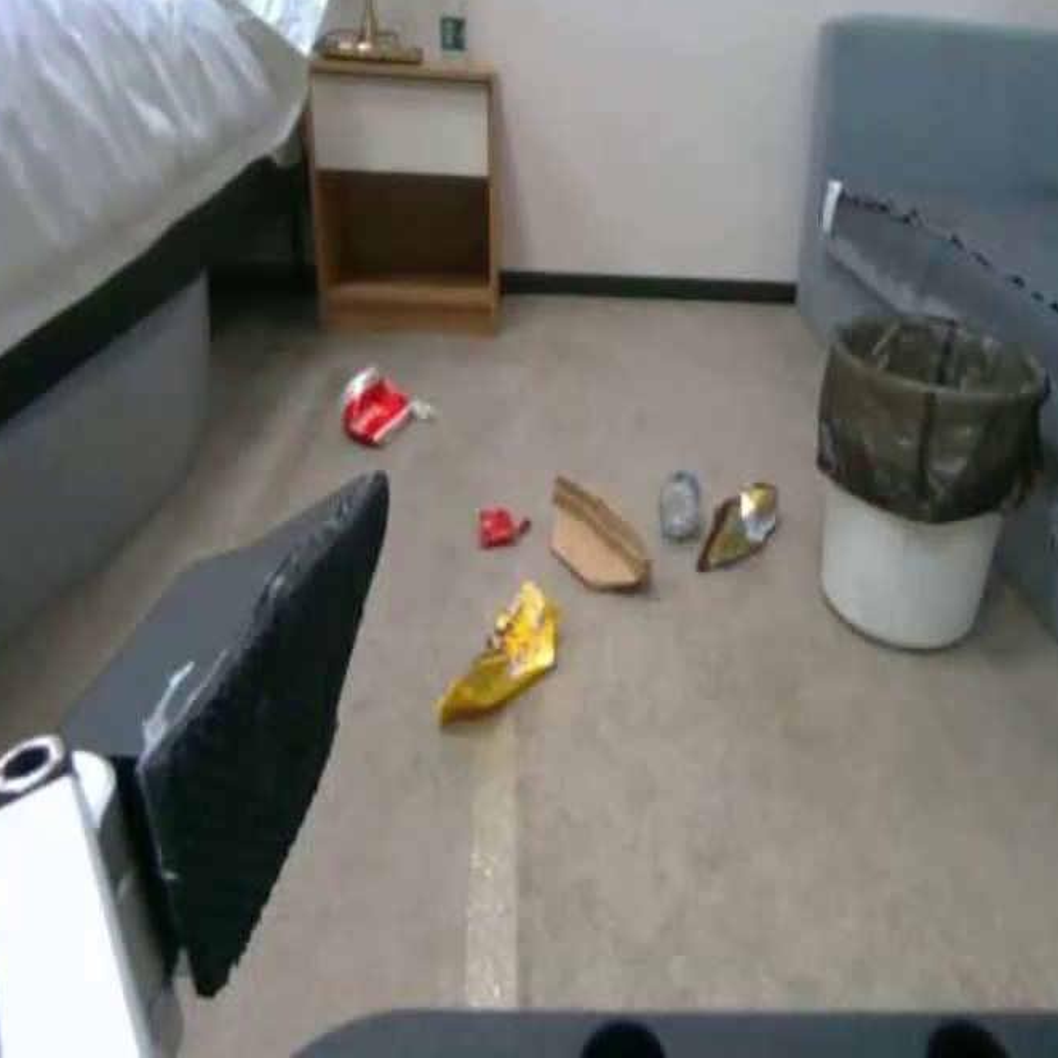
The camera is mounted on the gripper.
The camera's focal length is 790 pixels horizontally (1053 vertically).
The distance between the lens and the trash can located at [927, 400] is 33.1 in.
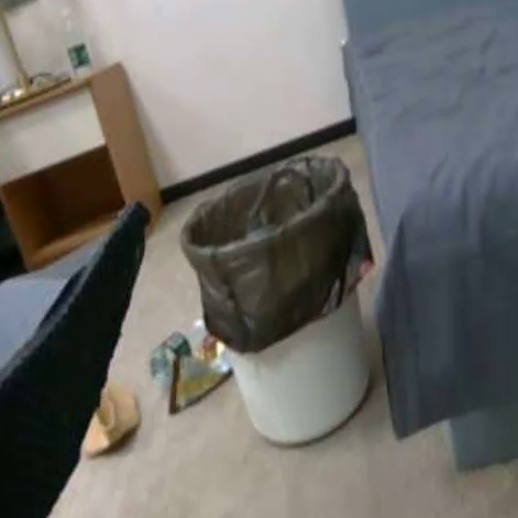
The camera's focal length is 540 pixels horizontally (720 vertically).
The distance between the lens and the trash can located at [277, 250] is 26.9 in.
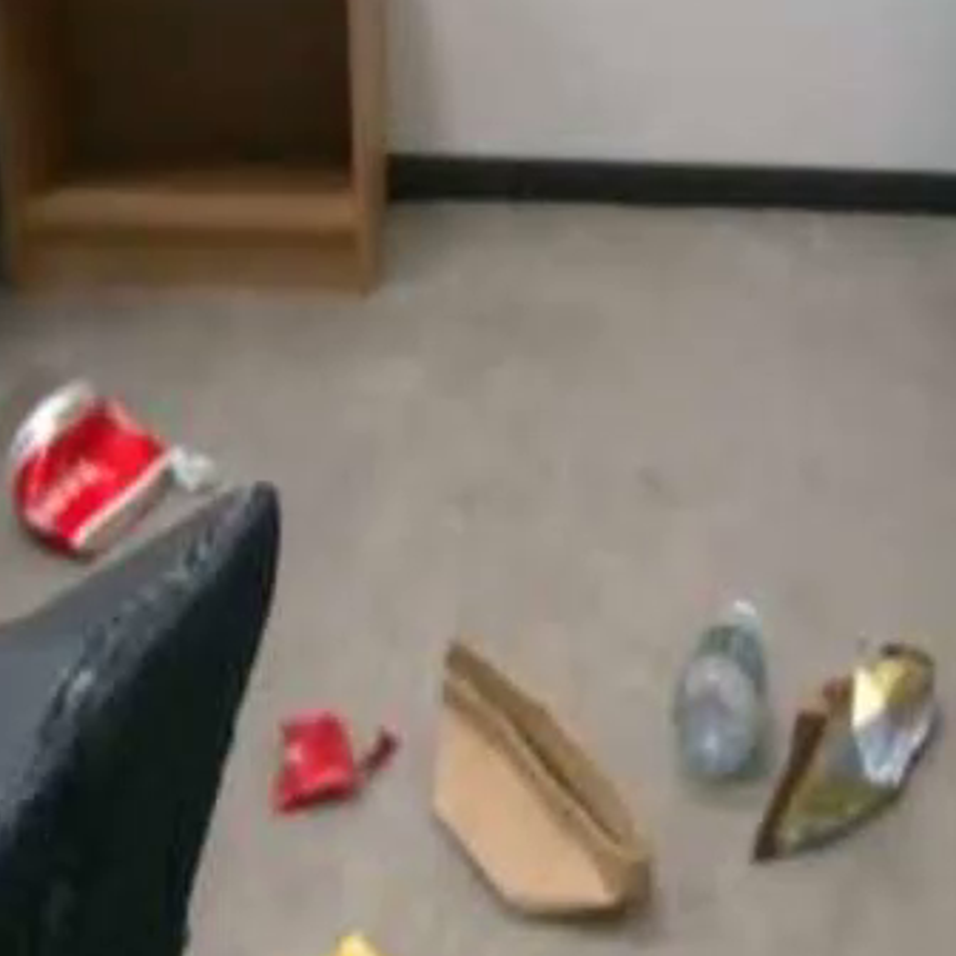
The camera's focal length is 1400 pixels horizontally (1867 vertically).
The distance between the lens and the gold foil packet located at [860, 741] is 36.4 in.
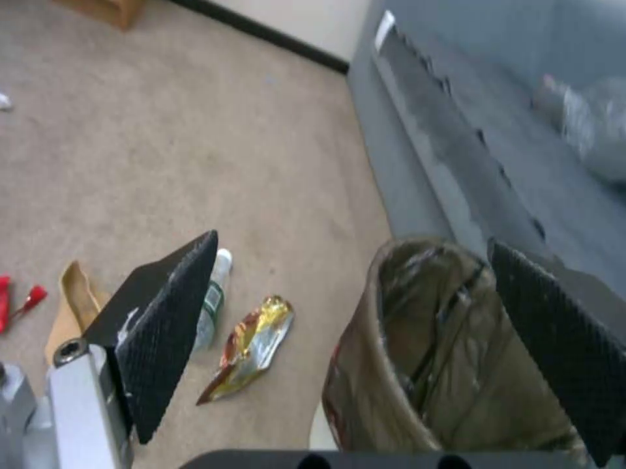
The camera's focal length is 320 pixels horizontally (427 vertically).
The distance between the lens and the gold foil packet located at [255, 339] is 20.2 in.
